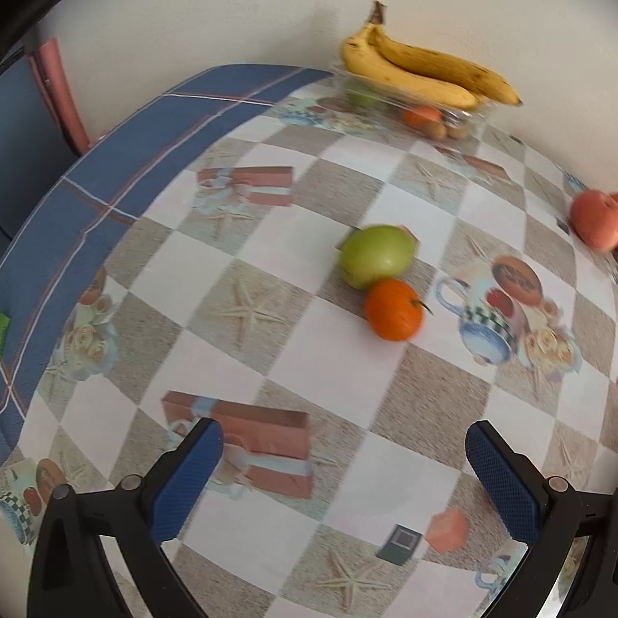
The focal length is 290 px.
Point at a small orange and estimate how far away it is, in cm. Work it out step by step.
Position in the image: (393, 305)
Edges: (375, 284), (411, 335)
Span in the image = √((411 − 375)² + (335 − 284)²) = 62 px
Actual span ≈ 3.4 cm
Distance from the camera = focal length × actual span / span in the image = 290 × 3.4 / 62 = 15.9 cm
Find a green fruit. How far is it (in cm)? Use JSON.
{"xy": [378, 252], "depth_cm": 15.9}
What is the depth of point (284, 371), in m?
0.166
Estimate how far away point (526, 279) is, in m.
0.201
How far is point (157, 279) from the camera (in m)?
0.179
